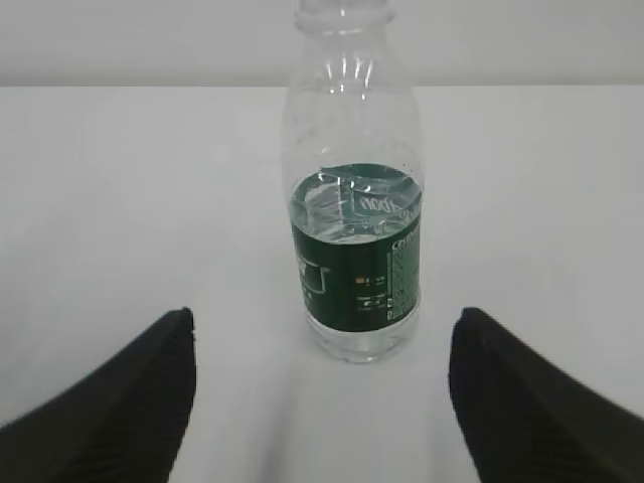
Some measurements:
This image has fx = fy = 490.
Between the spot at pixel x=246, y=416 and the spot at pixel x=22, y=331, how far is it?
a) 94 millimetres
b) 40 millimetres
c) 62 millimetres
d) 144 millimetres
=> d
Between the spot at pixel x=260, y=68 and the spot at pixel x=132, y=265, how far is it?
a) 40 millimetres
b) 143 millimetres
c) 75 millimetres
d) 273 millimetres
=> d
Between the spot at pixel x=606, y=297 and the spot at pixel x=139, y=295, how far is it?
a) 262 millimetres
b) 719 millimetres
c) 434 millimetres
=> a
